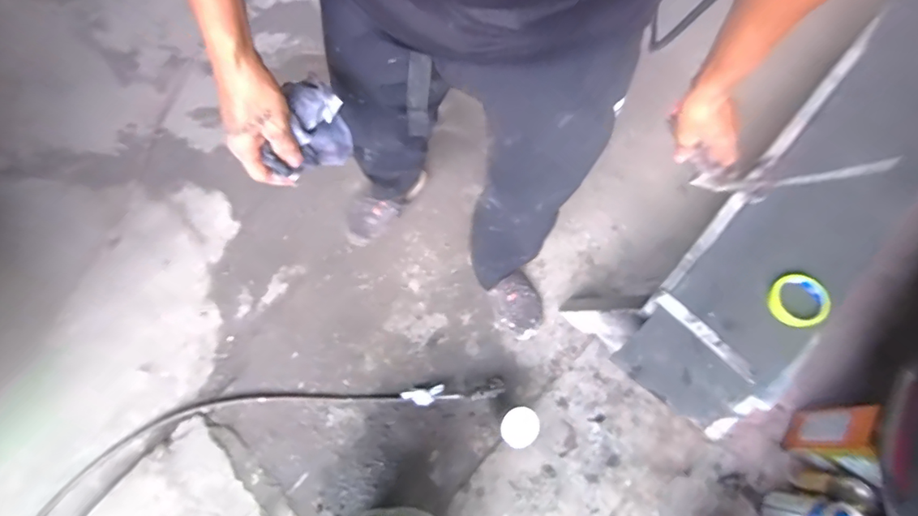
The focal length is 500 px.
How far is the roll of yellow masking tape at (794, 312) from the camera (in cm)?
88.6
